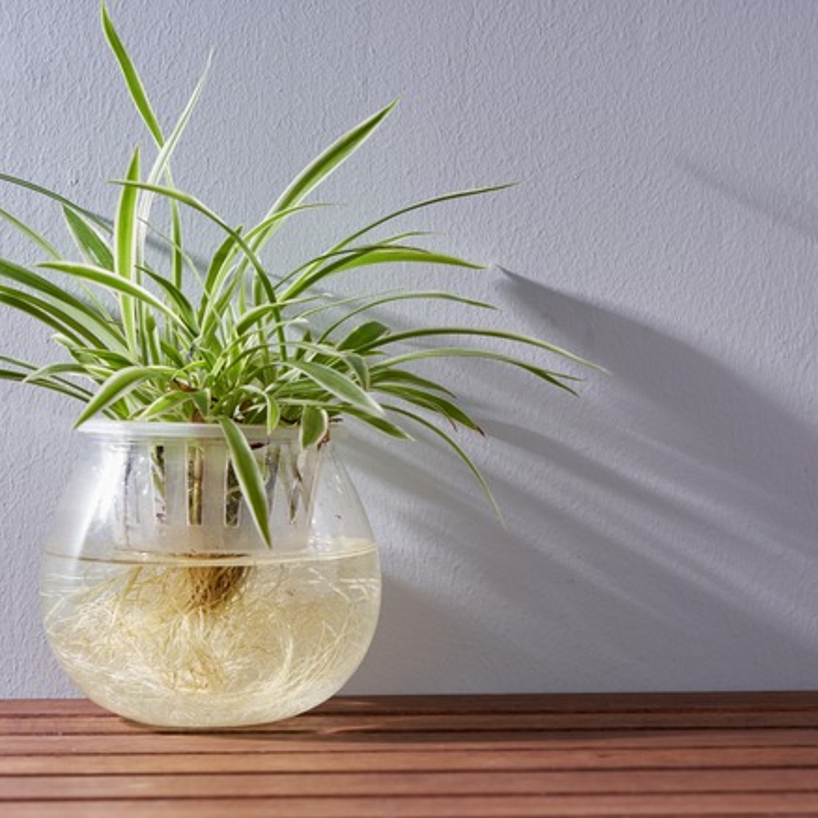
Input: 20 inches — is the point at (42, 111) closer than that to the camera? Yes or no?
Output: no
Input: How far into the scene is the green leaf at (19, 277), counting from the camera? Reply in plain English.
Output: From the viewpoint of this photo, the green leaf at (19, 277) is 31.0 inches away.
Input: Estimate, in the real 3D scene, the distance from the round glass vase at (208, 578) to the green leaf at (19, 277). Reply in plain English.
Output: The segment joining the round glass vase at (208, 578) and the green leaf at (19, 277) has a length of 5.8 inches.
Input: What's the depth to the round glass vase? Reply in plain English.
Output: The camera sees the round glass vase at a depth of 30.4 inches.
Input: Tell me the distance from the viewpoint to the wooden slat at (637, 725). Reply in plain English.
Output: The estimated depth of the wooden slat at (637, 725) from the camera is 32.6 inches.
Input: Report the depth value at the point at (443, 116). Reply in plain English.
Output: Along the camera's viewing axis, the point at (443, 116) is 34.8 inches out.
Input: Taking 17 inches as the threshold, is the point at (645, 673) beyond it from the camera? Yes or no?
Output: yes
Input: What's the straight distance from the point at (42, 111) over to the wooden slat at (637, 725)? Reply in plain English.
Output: Taking depth into account, the point at (42, 111) and the wooden slat at (637, 725) are 15.2 inches apart.
